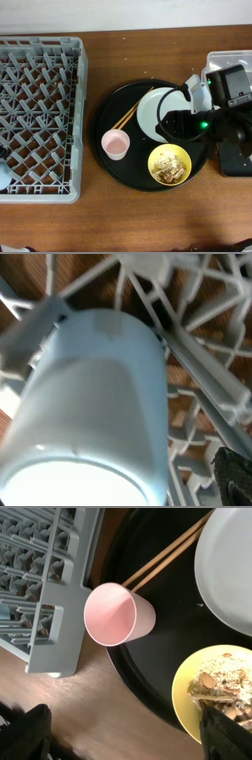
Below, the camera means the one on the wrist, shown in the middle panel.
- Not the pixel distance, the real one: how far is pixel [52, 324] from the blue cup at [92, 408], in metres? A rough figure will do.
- approx. 0.06 m
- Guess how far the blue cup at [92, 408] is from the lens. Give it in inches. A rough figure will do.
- approx. 3 in
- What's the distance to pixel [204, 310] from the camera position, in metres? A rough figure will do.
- approx. 0.14 m
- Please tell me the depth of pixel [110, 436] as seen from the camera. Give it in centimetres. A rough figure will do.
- approx. 7 cm
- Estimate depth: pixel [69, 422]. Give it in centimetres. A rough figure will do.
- approx. 7 cm
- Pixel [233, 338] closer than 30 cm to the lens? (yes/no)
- yes
